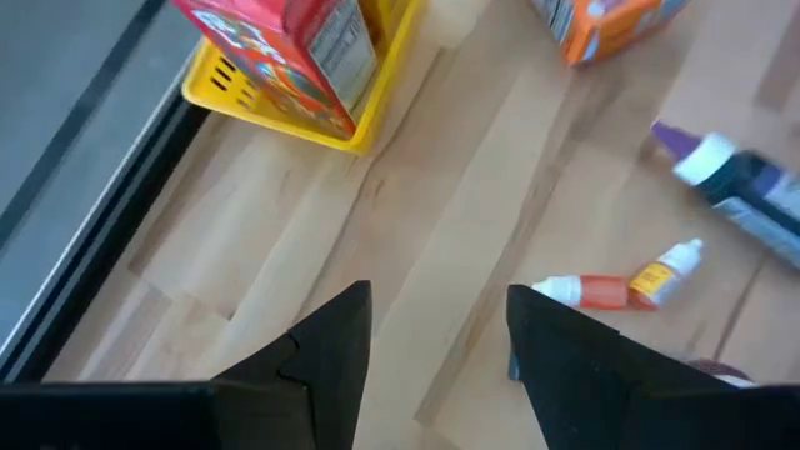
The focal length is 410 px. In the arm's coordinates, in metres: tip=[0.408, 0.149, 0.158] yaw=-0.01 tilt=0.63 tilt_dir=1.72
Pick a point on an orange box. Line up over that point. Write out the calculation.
Orange box: pixel (595, 25)
Spot straight below the gripper: (448, 323)
Gap right in the picture ≈ 0.087 m
Gap up in the picture ≈ 0.159 m
Picture right, in the arm's axes = (cos(yaw), sin(yaw)) = (cos(-0.01), sin(-0.01)) = (1.000, -0.010)
Picture up, in the arm's axes = (-sin(yaw), cos(yaw)) = (0.010, 1.000)
Move = gap right × picture right + gap up × picture up = 0.087 × (1.000, -0.010) + 0.159 × (0.010, 1.000) = (0.089, 0.158) m
Goal = tip + move = (0.408, 0.149) + (0.089, 0.158) = (0.497, 0.307) m
Distance to move = √(0.089² + 0.158²) = 0.181 m
Lined up to begin with (within 0.02 m)? 0.181 ≥ 0.02, so no
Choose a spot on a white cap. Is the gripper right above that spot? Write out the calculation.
White cap: pixel (715, 150)
Spot straight below the gripper: (448, 323)
Gap right in the picture ≈ 0.146 m
Gap up in the picture ≈ 0.087 m
Picture right, in the arm's axes = (cos(yaw), sin(yaw)) = (cos(-0.01), sin(-0.01)) = (1.000, -0.010)
Picture up, in the arm's axes = (-sin(yaw), cos(yaw)) = (0.010, 1.000)
Move = gap right × picture right + gap up × picture up = 0.146 × (1.000, -0.010) + 0.087 × (0.010, 1.000) = (0.147, 0.086) m
Goal = tip + move = (0.408, 0.149) + (0.147, 0.086) = (0.555, 0.235) m
Distance to move = √(0.147² + 0.086²) = 0.170 m
Lined up (within 0.02 m)? 0.170 ≥ 0.02, so no
